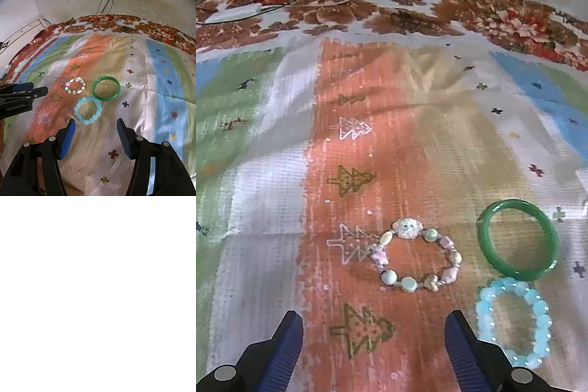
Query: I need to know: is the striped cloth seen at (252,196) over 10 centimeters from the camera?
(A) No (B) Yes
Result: B
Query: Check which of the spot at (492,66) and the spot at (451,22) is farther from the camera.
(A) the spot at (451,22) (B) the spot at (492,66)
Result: A
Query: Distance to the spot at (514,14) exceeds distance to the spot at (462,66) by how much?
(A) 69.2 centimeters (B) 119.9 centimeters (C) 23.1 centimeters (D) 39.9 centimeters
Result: C
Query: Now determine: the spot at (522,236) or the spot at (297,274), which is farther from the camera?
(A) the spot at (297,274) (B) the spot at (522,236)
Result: B
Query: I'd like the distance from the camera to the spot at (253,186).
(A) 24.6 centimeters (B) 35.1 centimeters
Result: A
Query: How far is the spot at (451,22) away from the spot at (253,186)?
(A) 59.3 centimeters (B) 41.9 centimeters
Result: A
